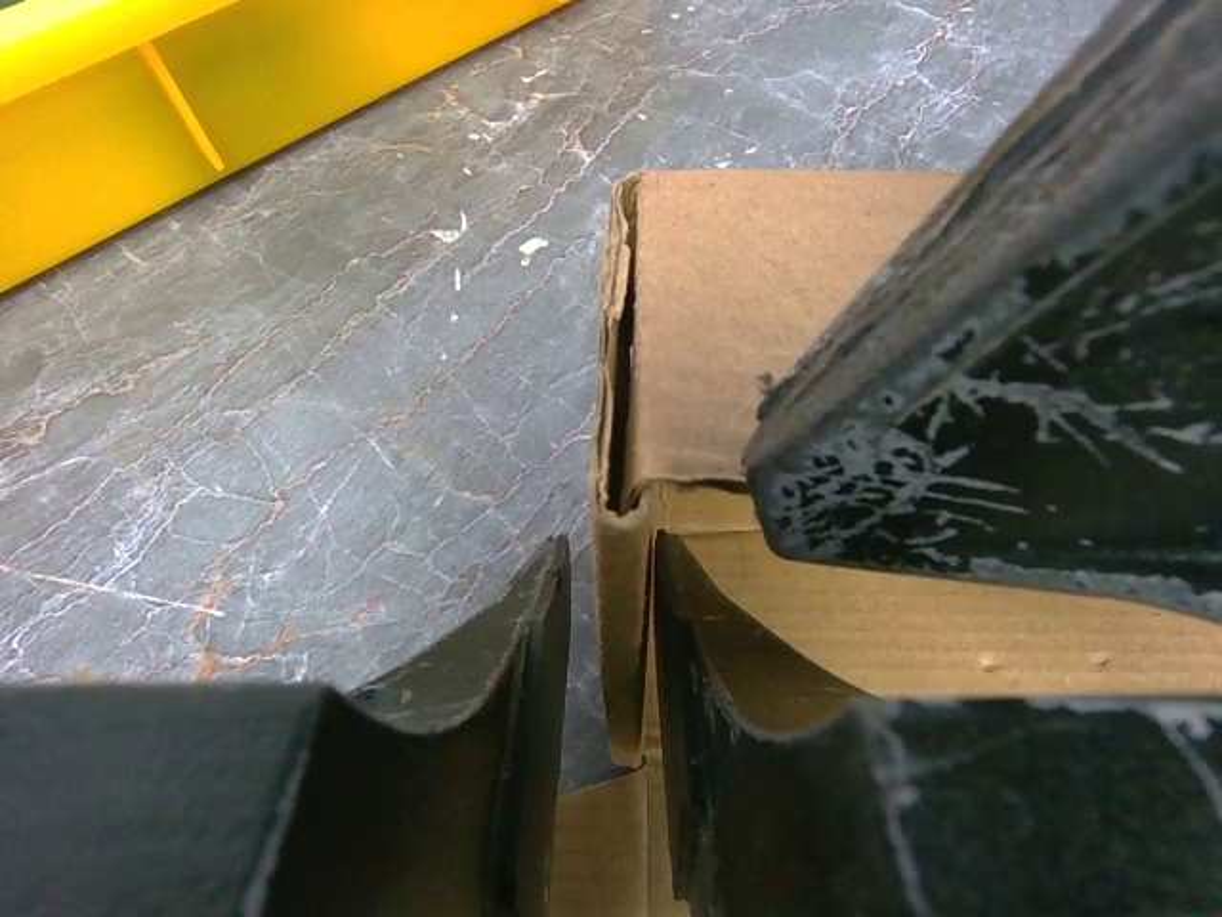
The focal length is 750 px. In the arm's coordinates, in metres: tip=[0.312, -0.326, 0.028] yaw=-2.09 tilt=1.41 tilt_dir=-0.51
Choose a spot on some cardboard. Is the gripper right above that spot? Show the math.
Cardboard: at (732, 266)
Spot straight below the gripper: (611, 558)
Offset right in the image ≈ 0.017 m
Offset up in the image ≈ 0.004 m
Image right, in the arm's axes = (cos(yaw), sin(yaw)) = (cos(-2.09), sin(-2.09)) = (-0.496, -0.868)
Image up, in the arm's axes = (-sin(yaw), cos(yaw)) = (0.868, -0.496)
Move = offset right × image right + offset up × image up = 0.017 × (-0.496, -0.868) + 0.004 × (0.868, -0.496) = (-0.005, -0.017) m
New position = tip + move = (0.312, -0.326) + (-0.005, -0.017) = (0.307, -0.343) m
Distance to move = √((-0.005)² + (-0.017)²) = 0.018 m
Lined up (within 0.02 m)? 0.018 < 0.02, so yes
